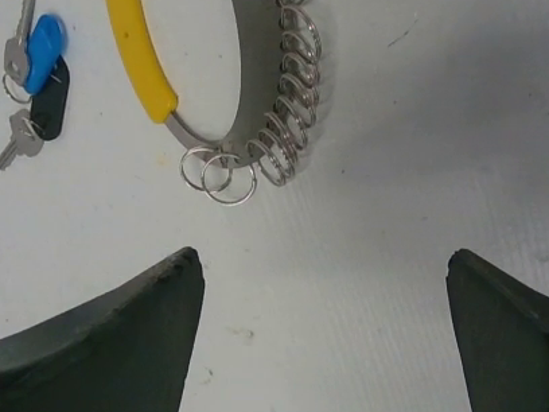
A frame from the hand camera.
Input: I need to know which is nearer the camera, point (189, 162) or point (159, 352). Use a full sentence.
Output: Between point (189, 162) and point (159, 352), the one closer to the camera is point (159, 352).
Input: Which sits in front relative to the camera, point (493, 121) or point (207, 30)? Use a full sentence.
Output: Of point (493, 121) and point (207, 30), the shallower in depth is point (493, 121).
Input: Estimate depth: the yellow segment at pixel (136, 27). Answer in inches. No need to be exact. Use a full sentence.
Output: Seen from the camera, the yellow segment at pixel (136, 27) lies at a depth of 9 inches.
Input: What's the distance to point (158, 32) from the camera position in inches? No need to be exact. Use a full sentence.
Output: The camera depth at point (158, 32) is 9 inches.
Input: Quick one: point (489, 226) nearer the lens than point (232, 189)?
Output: Yes
